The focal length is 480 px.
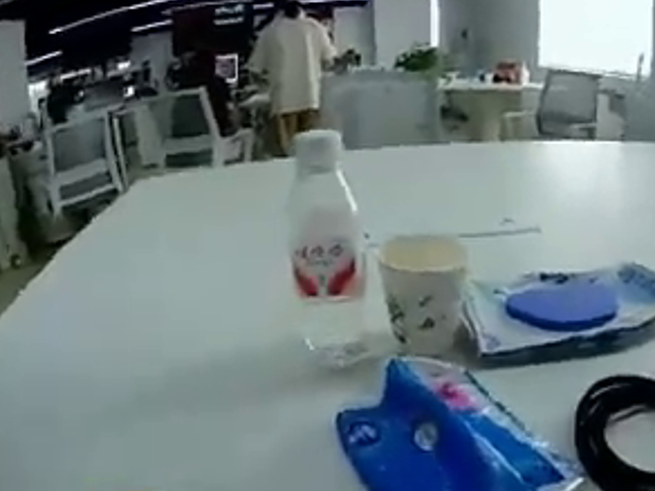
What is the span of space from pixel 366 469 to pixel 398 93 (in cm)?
166.4

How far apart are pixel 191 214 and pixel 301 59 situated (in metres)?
2.163

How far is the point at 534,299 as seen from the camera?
39.1 cm

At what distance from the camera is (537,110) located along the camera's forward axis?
3.007 meters

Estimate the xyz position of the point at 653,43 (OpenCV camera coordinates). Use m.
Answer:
(2.105, -1.462, 2.449)

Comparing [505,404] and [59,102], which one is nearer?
[505,404]

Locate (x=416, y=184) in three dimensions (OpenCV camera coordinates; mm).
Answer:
(153, -107, 818)

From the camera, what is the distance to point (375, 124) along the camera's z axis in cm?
178.5

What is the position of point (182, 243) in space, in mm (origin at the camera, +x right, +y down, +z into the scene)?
(-214, -6, 676)

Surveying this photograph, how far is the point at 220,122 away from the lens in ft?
9.253

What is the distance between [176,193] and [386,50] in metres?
5.375

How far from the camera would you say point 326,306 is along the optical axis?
34.3 cm

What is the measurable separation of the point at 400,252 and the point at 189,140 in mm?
2659

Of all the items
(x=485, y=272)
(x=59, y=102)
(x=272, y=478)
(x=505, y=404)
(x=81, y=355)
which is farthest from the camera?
(x=59, y=102)

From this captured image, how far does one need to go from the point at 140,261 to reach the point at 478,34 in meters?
5.916

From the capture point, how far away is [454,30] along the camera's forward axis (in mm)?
6061

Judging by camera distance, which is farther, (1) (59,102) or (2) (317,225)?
(1) (59,102)

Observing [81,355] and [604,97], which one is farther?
[604,97]

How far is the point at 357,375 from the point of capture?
352 millimetres

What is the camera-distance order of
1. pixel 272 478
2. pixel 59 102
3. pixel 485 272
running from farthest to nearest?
1. pixel 59 102
2. pixel 485 272
3. pixel 272 478

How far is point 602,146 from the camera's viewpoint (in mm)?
1074

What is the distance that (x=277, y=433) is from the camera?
11.96 inches

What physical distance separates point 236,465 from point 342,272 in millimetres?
150
